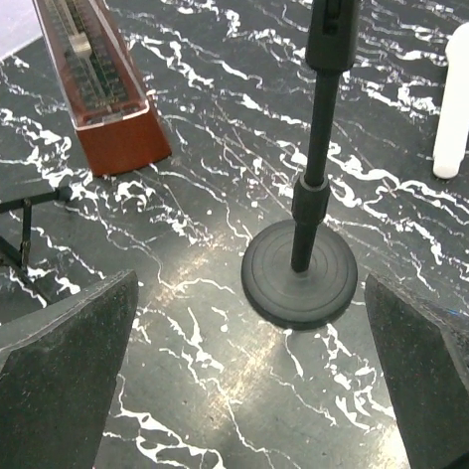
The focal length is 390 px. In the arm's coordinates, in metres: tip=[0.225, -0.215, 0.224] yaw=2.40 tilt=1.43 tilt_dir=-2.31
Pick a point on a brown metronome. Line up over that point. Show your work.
Brown metronome: pixel (114, 115)
Where the gripper would land: (257, 385)
Gap right in the picture ~ -0.145 m
Gap up in the picture ~ 0.246 m
Picture right, in the arm's axes = (cos(yaw), sin(yaw)) = (cos(2.40), sin(2.40)) = (-0.737, 0.675)
Picture up, in the arm's axes = (-sin(yaw), cos(yaw)) = (-0.675, -0.737)
Move = gap right * picture right + gap up * picture up = -0.145 * (-0.737, 0.675) + 0.246 * (-0.675, -0.737) = (-0.059, -0.279) m
Target = tip + move = (0.225, -0.215) + (-0.059, -0.279) = (0.166, -0.494) m
Distance to move = sqrt((-0.059)**2 + (-0.279)**2) = 0.285 m
Lined up to begin with (within 0.02 m)? 0.285 >= 0.02, so no
